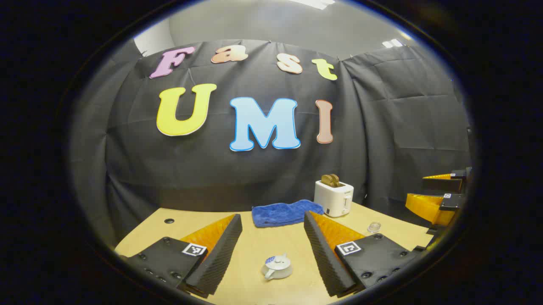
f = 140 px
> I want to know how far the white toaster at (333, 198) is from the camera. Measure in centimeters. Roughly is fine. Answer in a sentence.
Measured from the camera, the white toaster at (333, 198) is 57 cm away.
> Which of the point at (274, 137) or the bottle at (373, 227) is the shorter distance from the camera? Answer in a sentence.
Depth-wise, of the point at (274, 137) and the bottle at (373, 227), the nearer is the bottle at (373, 227).
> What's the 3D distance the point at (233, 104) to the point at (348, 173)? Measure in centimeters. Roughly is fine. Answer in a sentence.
The distance separating the point at (233, 104) and the point at (348, 173) is roughly 88 cm.
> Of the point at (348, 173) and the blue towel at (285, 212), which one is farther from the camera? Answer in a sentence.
Between the point at (348, 173) and the blue towel at (285, 212), the one that lies farther from the camera is the point at (348, 173).
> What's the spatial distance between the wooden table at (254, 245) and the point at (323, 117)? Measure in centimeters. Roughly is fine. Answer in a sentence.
The point at (323, 117) lies at a distance from the wooden table at (254, 245) of about 88 cm.
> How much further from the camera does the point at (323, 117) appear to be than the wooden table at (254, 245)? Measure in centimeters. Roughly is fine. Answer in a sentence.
How much farther the point at (323, 117) is than the wooden table at (254, 245) from the camera: 39 cm.
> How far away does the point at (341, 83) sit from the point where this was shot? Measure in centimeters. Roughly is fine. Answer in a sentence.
By my estimate, the point at (341, 83) is 84 cm from the camera.
